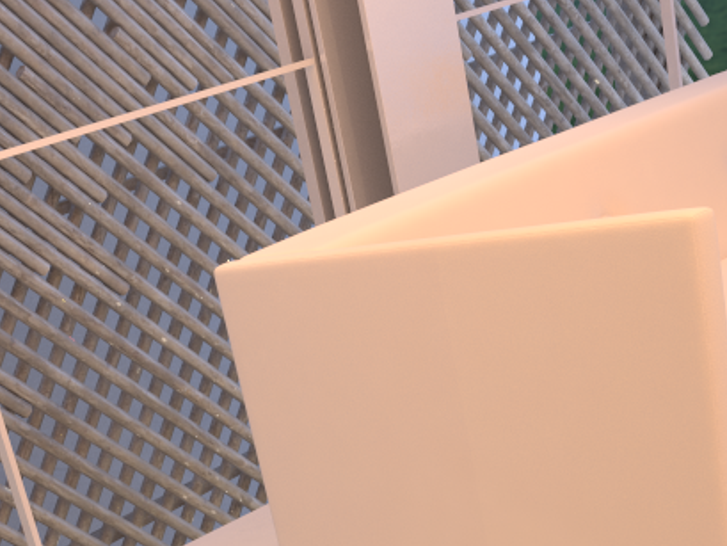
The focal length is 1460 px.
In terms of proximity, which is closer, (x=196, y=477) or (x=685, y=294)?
(x=685, y=294)

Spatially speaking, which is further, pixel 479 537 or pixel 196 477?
pixel 196 477

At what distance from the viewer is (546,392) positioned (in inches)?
44.7

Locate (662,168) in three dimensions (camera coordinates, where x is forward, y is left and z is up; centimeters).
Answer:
(161, -29, 9)

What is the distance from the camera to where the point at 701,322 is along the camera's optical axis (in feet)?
3.39

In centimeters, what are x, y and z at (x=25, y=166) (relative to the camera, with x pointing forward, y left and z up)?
(345, 76, 24)

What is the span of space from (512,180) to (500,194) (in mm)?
25

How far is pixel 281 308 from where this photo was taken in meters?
1.32

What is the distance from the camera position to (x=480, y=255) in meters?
1.15

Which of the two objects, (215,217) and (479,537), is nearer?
(479,537)

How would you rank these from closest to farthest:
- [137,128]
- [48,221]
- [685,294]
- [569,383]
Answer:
[685,294] < [569,383] < [48,221] < [137,128]

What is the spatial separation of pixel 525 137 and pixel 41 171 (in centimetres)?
192

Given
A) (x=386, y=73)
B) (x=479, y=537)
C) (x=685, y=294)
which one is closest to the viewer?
(x=685, y=294)

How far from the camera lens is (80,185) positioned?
3.55 metres

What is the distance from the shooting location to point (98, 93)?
3.61 m

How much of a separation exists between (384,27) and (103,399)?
1.85 meters

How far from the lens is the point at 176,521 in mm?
3676

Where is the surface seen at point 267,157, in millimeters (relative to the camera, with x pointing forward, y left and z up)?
(5725, 363, 398)

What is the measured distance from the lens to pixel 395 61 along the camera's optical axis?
6.25ft

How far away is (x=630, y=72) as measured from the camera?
5542mm

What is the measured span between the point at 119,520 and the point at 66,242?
2.16ft

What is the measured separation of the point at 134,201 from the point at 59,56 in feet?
1.20

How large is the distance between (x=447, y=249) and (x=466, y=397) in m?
0.11
